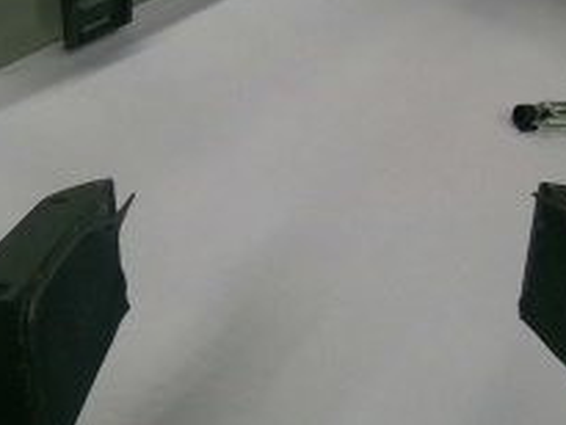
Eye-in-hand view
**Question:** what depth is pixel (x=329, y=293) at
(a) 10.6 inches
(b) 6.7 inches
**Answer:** b

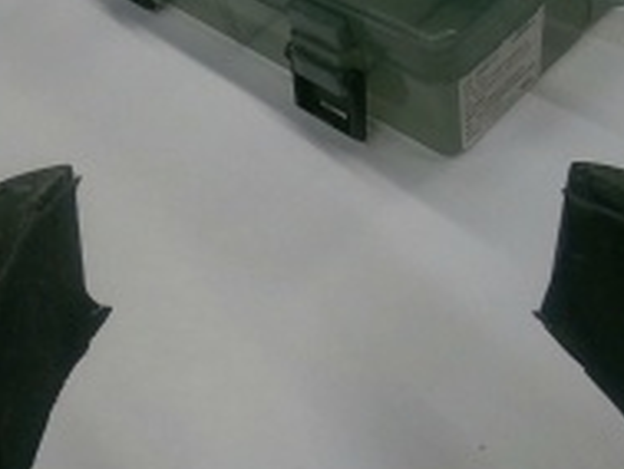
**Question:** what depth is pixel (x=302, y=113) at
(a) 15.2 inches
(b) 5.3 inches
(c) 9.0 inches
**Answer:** c

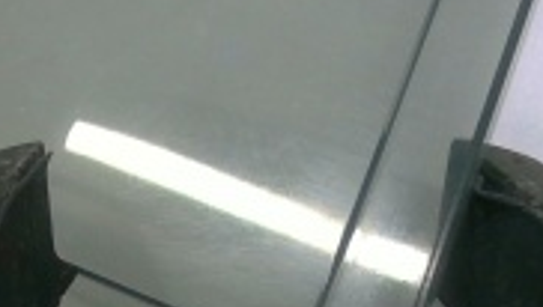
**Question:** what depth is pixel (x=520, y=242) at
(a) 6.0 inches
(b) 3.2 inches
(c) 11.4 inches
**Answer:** b

